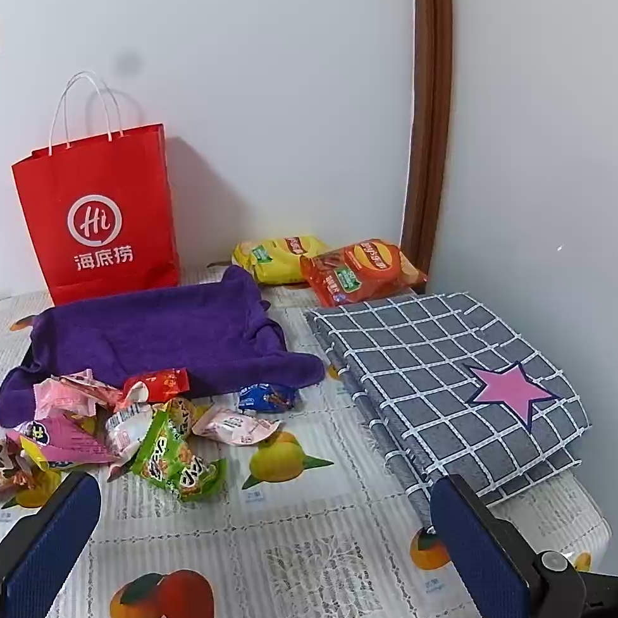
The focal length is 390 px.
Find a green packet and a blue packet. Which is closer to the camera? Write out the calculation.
Green packet: at (164, 459), depth ≈ 31.0 cm
Blue packet: at (259, 396), depth ≈ 39.7 cm
Compare the depths: 31.0 < 39.7
Closer: green packet
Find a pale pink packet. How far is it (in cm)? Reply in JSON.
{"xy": [224, 425], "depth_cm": 36.9}
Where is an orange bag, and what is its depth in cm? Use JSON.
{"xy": [365, 271], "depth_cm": 57.4}
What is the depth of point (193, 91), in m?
0.515
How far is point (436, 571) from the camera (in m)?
0.262
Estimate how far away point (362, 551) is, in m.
0.283
